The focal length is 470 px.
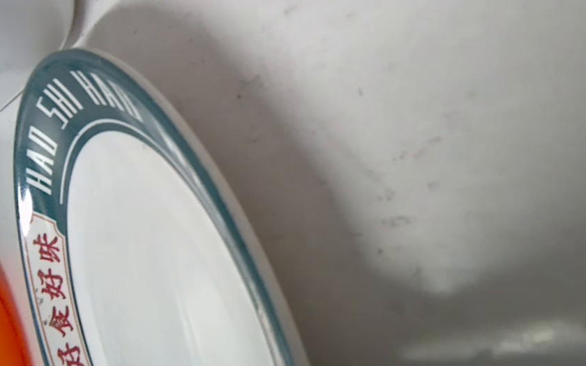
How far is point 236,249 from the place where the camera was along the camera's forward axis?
8.2 cm

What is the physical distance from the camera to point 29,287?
0.686 ft

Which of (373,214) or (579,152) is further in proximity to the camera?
(373,214)

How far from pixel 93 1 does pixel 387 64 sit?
0.372 ft

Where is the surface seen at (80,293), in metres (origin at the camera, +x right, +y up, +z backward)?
(-0.082, -0.040, -0.195)

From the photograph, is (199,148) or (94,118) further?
(94,118)

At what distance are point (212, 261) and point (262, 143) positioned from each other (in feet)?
0.112

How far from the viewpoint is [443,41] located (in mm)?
63

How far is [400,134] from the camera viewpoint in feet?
0.237

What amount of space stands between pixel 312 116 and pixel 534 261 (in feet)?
0.140

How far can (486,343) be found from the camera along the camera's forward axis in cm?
7.0

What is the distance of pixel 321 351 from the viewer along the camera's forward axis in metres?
0.100

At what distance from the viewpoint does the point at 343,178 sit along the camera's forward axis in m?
0.083

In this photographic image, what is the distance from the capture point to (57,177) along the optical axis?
0.171m

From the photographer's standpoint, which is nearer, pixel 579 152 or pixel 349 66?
pixel 579 152

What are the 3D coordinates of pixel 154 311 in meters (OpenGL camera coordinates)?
(-0.042, -0.037, -0.151)

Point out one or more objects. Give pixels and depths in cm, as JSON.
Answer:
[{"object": "white lettered plate", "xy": [167, 284], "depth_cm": 14.0}]
